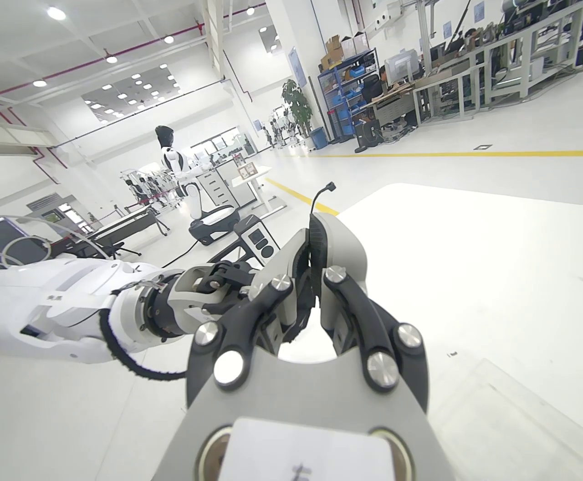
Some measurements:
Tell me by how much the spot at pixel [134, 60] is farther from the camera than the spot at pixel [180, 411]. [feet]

12.8 feet

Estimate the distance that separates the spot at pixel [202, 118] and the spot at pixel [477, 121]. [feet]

20.4 feet

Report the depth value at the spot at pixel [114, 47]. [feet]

15.1 feet

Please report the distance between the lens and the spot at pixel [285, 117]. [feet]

18.1 feet

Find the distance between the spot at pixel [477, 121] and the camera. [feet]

9.1 feet

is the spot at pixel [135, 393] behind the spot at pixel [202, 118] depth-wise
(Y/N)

N

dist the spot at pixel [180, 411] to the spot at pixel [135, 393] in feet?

1.5 feet

